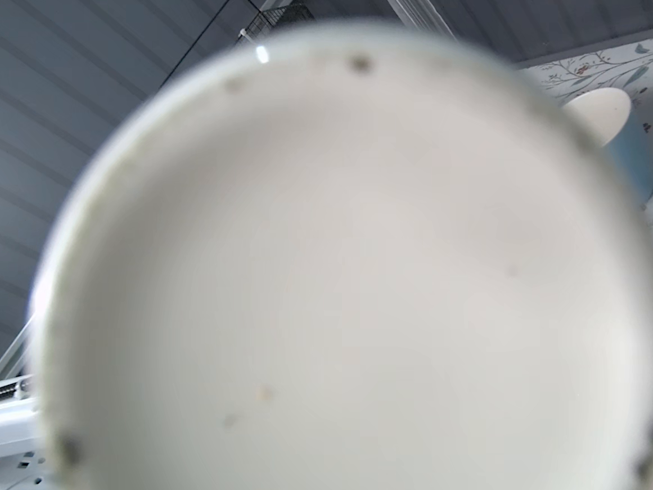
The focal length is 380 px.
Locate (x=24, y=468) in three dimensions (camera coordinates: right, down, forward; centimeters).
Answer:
(-29.5, 20.9, 42.2)

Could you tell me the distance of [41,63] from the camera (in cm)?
59.7

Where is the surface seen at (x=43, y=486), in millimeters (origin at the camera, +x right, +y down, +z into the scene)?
(-278, 226, 421)

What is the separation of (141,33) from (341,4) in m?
0.343

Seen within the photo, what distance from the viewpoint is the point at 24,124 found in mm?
607

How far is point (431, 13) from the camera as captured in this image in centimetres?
74.3

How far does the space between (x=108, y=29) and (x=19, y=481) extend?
0.553m

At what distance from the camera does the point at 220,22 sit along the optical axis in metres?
0.649

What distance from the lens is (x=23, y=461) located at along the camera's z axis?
422 mm

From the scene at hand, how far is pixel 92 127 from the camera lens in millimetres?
632

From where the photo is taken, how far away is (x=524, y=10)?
595 millimetres

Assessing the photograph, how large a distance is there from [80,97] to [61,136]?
0.201ft

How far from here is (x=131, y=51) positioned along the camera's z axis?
624mm

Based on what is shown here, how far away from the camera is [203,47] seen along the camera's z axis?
2.131 ft

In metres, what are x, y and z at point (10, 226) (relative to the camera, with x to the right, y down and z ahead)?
(-0.460, -0.026, 0.629)

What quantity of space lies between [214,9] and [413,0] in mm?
377

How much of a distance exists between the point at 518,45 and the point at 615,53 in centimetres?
21.7

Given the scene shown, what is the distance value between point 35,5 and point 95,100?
0.127 meters
